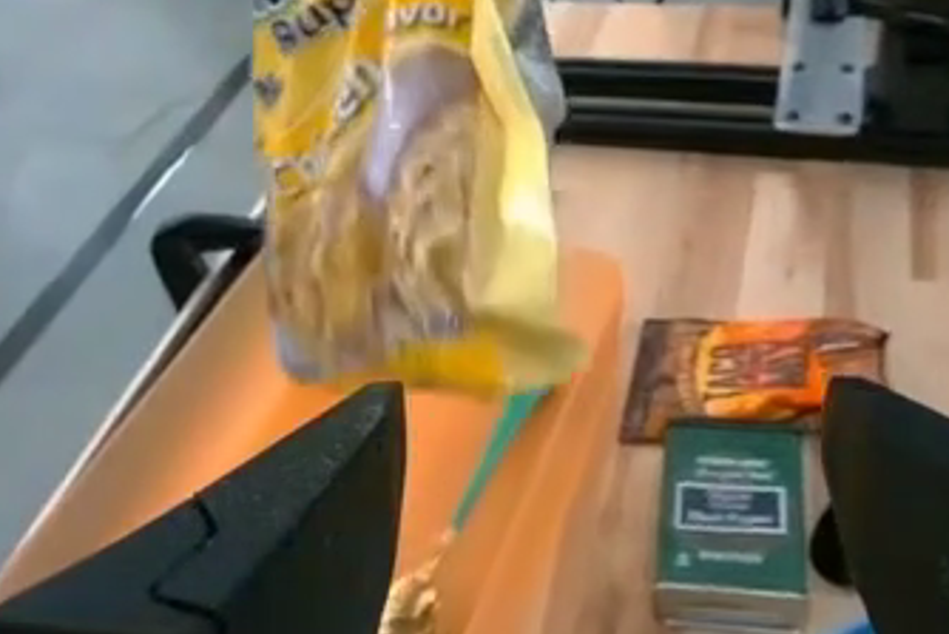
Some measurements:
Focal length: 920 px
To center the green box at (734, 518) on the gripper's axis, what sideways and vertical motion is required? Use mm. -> To line the gripper up with the green box at (734, 518) in its own frame, it should move 69 mm right and 169 mm down.
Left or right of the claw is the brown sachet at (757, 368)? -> The lateral correction needed for the brown sachet at (757, 368) is to the right.
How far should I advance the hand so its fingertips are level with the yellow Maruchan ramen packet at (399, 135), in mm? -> The forward offset of the yellow Maruchan ramen packet at (399, 135) from the gripper's fingertips along the approach axis is 59 mm.
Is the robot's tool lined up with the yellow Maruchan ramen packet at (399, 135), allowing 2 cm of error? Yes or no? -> no
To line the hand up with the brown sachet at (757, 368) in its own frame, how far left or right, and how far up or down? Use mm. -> The in-plane displacement from the gripper axis to the brown sachet at (757, 368) amounts to 95 mm right and 143 mm down.
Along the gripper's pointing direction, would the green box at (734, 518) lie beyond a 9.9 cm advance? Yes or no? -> yes
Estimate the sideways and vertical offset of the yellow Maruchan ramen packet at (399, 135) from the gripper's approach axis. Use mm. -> The in-plane displacement from the gripper axis to the yellow Maruchan ramen packet at (399, 135) amounts to 33 mm left and 21 mm up.
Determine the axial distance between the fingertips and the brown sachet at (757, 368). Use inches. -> Ignoring sideways offset, the brown sachet at (757, 368) is ahead of the fingertips along the tool axis by 11.6 in.
